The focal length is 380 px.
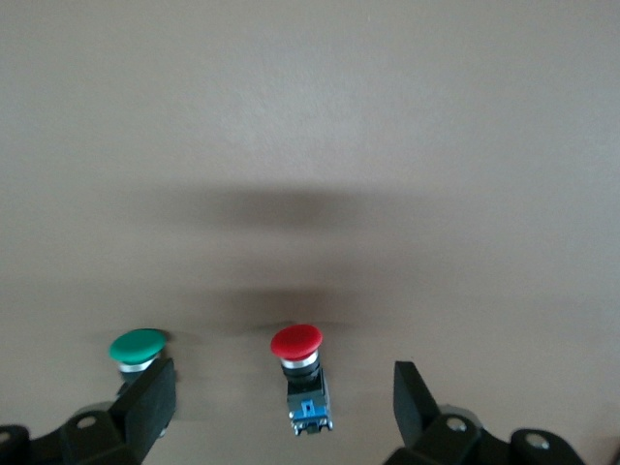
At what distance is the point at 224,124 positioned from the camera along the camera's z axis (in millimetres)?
269

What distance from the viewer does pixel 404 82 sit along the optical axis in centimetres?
26.6

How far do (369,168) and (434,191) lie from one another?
0.173 ft

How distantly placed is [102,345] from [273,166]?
0.201 metres

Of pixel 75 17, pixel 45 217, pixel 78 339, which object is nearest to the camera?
pixel 75 17

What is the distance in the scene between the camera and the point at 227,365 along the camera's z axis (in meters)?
0.308

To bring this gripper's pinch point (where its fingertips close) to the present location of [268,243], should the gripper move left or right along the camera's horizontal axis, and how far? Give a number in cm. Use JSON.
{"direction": "left", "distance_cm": 2.3}

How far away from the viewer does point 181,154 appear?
0.895ft

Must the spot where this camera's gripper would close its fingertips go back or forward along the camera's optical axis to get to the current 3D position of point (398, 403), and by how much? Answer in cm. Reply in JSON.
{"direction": "back", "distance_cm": 2.6}

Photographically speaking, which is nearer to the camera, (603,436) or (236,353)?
(236,353)

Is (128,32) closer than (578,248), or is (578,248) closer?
(128,32)

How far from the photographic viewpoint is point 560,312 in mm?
305

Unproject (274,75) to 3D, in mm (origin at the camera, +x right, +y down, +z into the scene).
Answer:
(-27, -112, 263)

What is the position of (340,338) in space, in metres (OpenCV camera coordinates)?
(0.023, 0.085, 0.305)

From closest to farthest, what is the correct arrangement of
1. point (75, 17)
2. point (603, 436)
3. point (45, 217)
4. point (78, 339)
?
point (75, 17), point (45, 217), point (78, 339), point (603, 436)

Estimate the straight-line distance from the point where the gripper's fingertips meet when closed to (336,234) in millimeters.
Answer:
140

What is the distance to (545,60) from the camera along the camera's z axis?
26.5cm

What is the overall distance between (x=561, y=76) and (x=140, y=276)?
0.347 metres

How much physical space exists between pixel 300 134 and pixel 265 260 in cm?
9.8

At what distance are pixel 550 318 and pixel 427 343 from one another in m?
0.103

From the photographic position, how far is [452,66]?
265 millimetres

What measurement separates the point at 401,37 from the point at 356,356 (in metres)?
0.245

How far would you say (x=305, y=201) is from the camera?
0.282 metres

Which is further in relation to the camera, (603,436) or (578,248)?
(603,436)

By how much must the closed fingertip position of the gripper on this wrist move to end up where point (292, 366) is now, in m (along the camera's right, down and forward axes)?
(-0.004, 0.036, 0.108)

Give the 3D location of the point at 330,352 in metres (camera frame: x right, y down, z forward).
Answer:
(0.015, 0.097, 0.308)

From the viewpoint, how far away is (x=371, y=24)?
10.16 inches
